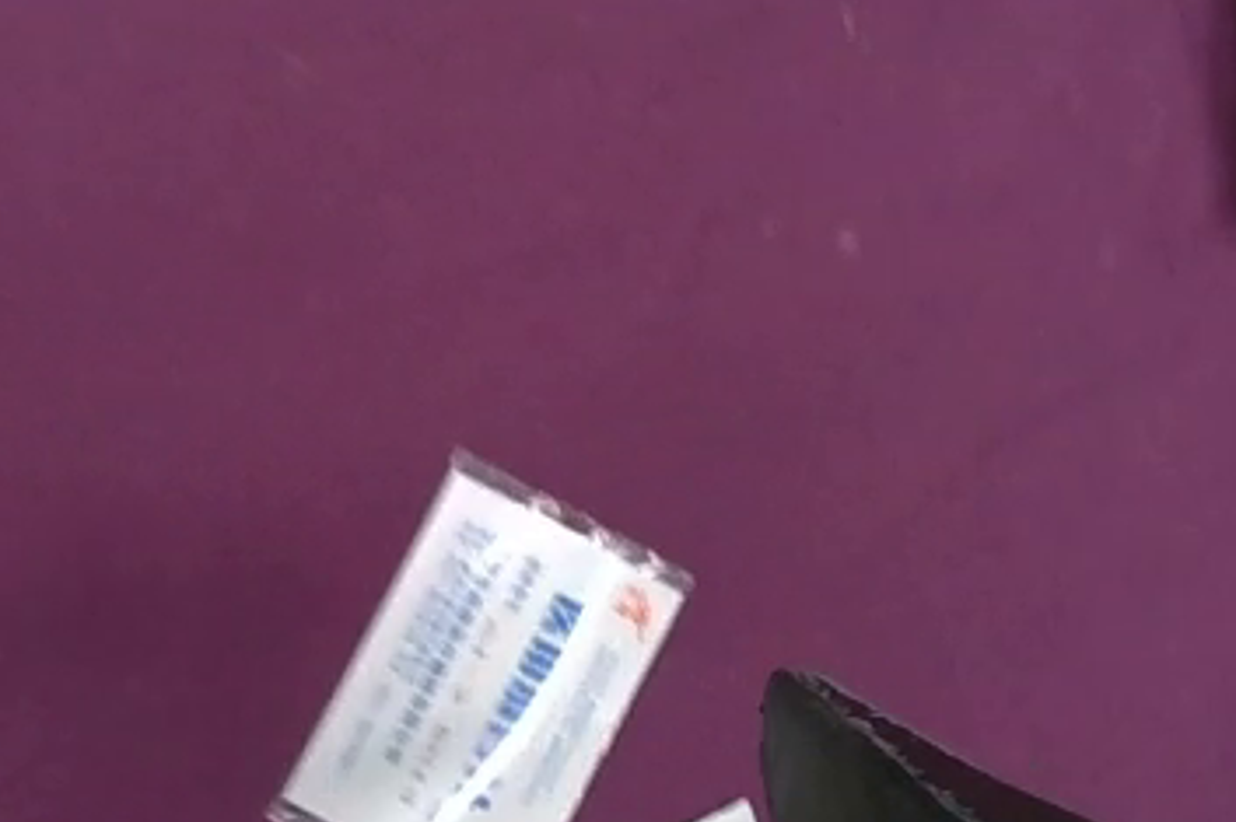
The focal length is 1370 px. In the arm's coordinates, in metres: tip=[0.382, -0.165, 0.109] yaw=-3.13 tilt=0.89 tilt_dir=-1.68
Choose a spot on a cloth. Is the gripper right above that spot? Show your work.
Cloth: pixel (113, 92)
Spot straight below the gripper: (305, 636)
Gap right in the picture ≈ -0.034 m
Gap up in the picture ≈ 0.093 m
Picture right, in the arm's axes = (cos(yaw), sin(yaw)) = (cos(-3.13), sin(-3.13)) = (-1.000, -0.012)
Picture up, in the arm's axes = (-sin(yaw), cos(yaw)) = (0.012, -1.000)
Move = gap right · picture right + gap up · picture up = -0.034 · (-1.000, -0.012) + 0.093 · (0.012, -1.000) = (0.035, -0.093) m
Goal = tip + move = (0.382, -0.165) + (0.035, -0.093) = (0.417, -0.258) m
Length of the move = √(0.035² + (-0.093)²) = 0.099 m
Lined up (within 0.02 m)? 0.099 ≥ 0.02, so no
